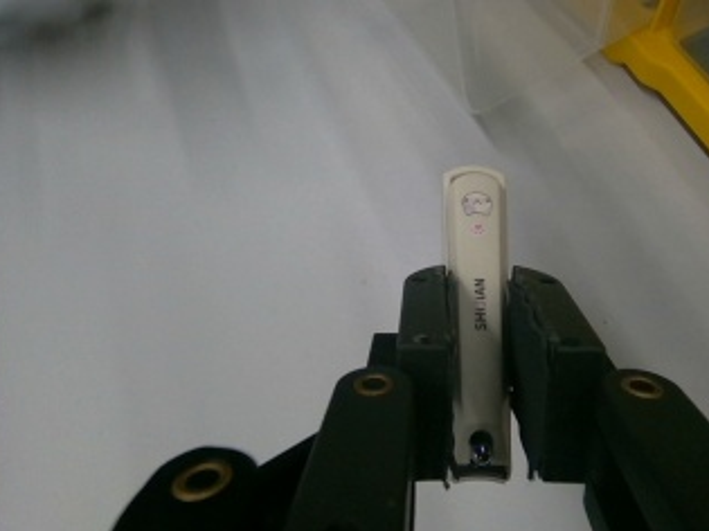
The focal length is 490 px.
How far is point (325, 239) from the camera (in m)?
0.231
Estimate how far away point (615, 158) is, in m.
0.233
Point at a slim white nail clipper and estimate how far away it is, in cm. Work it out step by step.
Pixel: (473, 185)
Edges: (474, 167), (479, 477)
Size in pixels = sqrt((479 - 474)^2 + (477 - 167)^2) = 310 px
Actual size: about 5.6 cm
Depth = focal length * actual size / size in pixels = 490 * 5.6 / 310 = 8.9 cm
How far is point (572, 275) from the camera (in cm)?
21.2
